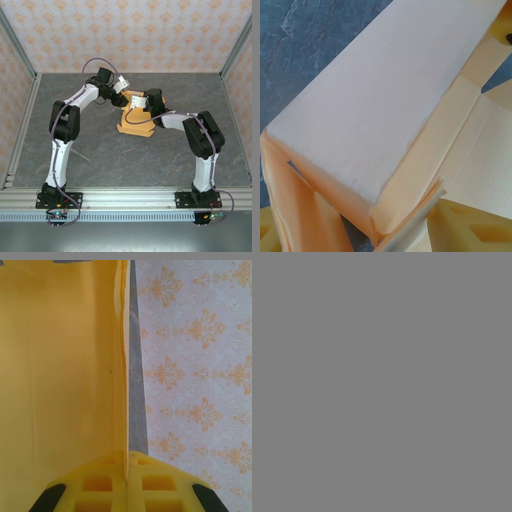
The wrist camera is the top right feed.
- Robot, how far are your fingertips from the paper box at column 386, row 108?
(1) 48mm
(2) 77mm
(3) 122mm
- 1
